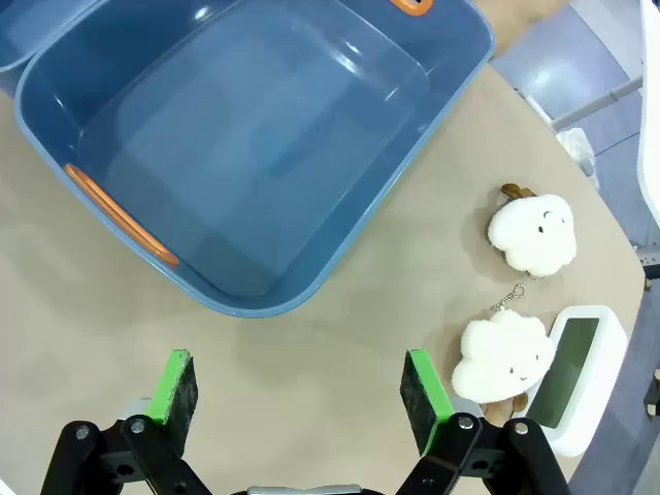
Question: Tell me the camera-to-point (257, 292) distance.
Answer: About 24.8 cm.

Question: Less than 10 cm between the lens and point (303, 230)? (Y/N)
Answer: N.

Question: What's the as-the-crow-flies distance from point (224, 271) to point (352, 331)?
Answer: About 9.9 cm.

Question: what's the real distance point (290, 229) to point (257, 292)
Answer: About 4.9 cm.

